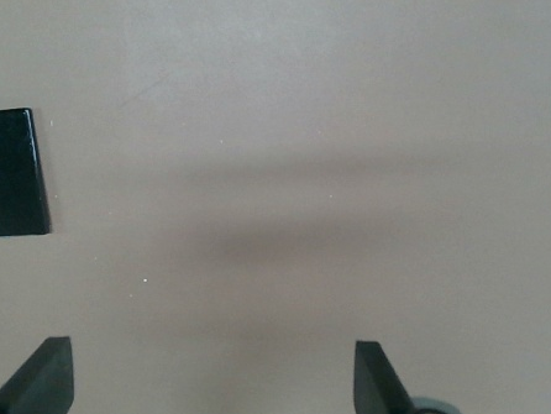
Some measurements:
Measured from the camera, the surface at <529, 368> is 65.7 cm away.
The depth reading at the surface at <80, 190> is 58.3 cm.
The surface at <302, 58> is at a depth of 55.2 cm.
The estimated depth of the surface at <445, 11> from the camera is 54.4 cm.
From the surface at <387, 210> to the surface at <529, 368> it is 29.2 cm.
